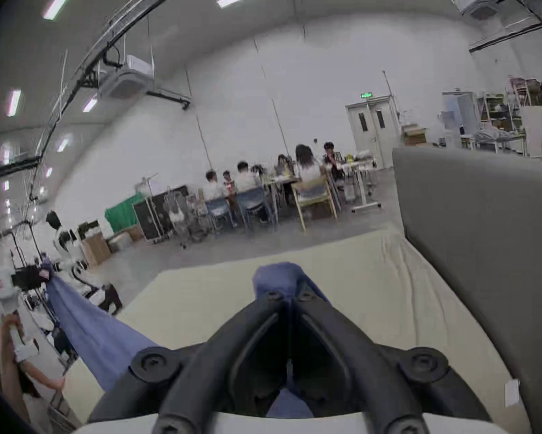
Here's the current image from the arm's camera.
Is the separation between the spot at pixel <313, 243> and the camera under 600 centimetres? yes
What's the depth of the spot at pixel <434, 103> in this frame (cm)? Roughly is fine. 421 centimetres
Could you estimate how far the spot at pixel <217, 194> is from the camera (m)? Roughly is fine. 3.61 metres
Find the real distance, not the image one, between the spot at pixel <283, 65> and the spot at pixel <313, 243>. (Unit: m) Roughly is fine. 5.59 metres
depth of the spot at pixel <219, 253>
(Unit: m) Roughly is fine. 3.16 metres
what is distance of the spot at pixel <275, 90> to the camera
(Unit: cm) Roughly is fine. 521 centimetres
